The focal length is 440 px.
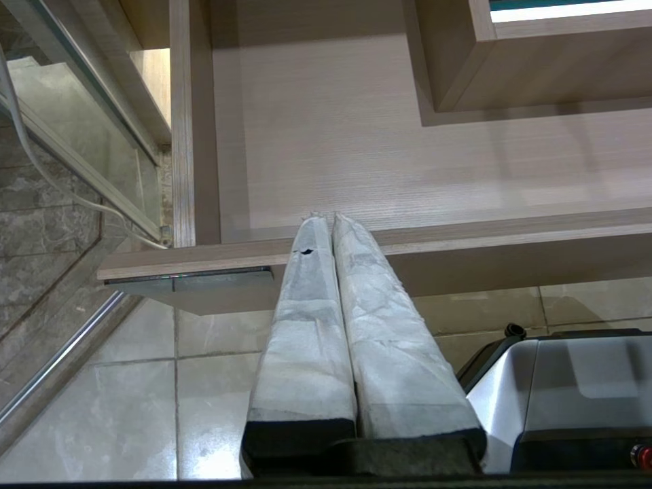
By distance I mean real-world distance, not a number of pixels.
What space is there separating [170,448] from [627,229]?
0.640m

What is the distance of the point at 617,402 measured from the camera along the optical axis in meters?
0.466

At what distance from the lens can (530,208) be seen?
501mm

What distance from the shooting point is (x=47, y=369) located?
62.2 centimetres

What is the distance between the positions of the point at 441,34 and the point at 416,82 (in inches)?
2.45

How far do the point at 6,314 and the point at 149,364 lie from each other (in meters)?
0.243

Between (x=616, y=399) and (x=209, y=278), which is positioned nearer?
(x=209, y=278)

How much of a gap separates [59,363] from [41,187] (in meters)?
0.304

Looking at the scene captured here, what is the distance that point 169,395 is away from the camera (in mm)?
661

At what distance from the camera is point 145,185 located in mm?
633

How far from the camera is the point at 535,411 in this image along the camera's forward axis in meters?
0.459

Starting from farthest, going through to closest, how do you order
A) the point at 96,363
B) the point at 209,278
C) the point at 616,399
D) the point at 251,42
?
the point at 96,363
the point at 251,42
the point at 616,399
the point at 209,278

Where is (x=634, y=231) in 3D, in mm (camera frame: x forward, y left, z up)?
(267, -176, 7)

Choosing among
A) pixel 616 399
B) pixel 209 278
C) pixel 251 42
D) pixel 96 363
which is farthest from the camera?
pixel 96 363

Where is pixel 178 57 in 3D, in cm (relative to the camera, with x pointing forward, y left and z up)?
(37.8, 13.0, 16.4)

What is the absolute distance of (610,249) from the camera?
306mm

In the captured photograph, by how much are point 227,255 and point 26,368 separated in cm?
58.0

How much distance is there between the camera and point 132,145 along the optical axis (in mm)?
601

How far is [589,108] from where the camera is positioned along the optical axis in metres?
0.533

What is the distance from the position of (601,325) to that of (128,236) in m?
0.776

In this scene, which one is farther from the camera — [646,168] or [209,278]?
[646,168]

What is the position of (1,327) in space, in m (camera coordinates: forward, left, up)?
(0.652, 0.513, -0.131)

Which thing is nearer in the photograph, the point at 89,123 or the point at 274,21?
the point at 89,123
